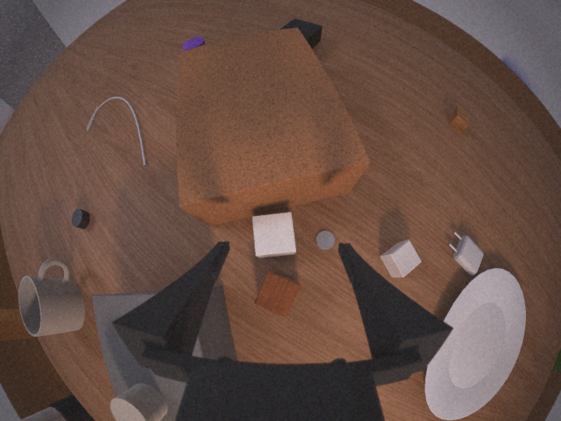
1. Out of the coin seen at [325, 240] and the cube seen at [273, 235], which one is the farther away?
That's the coin.
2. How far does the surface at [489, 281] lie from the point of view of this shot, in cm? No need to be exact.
Depth: 20 cm.
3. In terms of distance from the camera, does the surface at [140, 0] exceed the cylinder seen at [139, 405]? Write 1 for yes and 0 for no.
1
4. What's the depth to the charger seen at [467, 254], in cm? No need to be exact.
Approximately 21 cm.
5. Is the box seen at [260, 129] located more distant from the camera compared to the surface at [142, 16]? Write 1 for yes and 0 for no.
0
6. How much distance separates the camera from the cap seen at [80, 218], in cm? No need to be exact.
24 cm from the camera.
